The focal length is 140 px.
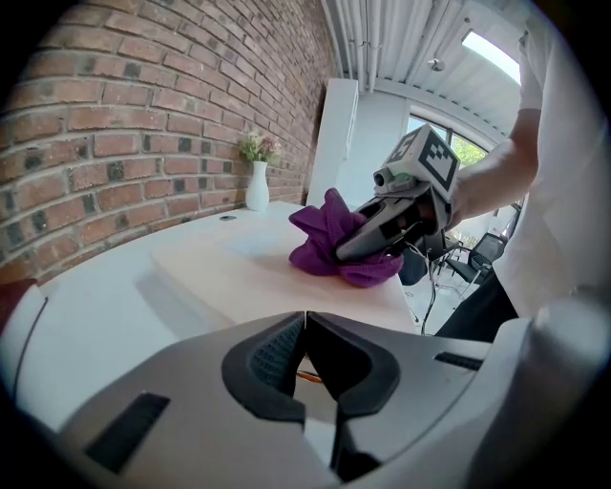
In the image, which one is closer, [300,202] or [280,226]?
[280,226]

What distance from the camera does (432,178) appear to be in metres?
0.113

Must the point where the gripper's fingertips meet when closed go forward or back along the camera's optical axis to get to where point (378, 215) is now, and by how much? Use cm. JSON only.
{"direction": "forward", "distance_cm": 4.4}

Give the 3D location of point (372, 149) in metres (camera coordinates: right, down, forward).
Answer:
(1.141, -1.610, 2.112)

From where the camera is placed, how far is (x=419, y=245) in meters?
0.164

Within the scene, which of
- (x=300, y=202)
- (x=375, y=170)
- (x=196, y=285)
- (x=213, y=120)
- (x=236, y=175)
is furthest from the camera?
(x=375, y=170)

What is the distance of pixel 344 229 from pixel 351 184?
2.581 m

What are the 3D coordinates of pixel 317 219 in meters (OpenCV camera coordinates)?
(0.013, -0.027, 0.162)

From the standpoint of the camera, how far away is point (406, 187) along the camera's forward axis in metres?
0.143

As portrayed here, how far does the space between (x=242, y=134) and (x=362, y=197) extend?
7.733 feet

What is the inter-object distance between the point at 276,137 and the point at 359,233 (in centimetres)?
85.4

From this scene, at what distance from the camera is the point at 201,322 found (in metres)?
0.143

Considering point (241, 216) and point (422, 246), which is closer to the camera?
point (422, 246)

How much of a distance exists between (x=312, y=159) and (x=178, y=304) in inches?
64.60

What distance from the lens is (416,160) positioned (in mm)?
111

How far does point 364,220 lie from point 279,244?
244 mm

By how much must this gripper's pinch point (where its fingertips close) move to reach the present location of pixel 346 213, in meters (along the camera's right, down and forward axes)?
(0.037, -0.087, 0.050)

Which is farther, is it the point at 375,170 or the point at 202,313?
the point at 375,170

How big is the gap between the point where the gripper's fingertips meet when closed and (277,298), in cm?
11.4

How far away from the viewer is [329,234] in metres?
0.163

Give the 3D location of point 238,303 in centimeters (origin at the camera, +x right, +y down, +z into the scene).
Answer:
(-9.6, 8.5, 18.4)

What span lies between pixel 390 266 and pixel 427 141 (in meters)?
0.148

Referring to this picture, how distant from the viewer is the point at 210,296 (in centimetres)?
18.1

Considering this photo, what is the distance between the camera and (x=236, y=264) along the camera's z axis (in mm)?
262

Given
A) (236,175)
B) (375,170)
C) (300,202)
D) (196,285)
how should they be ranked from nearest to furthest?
(196,285) < (236,175) < (300,202) < (375,170)

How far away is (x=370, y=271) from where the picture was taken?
16.4 cm

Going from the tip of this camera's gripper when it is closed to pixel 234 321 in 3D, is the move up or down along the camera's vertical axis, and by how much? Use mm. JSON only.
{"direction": "down", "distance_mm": 45}
